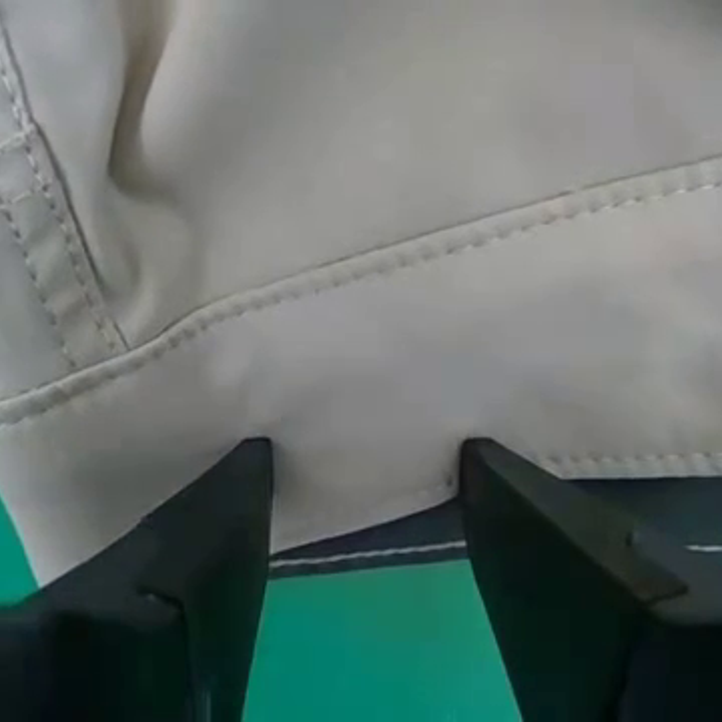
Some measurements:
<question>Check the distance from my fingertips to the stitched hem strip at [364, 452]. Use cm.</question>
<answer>The gap is 0.4 centimetres.</answer>
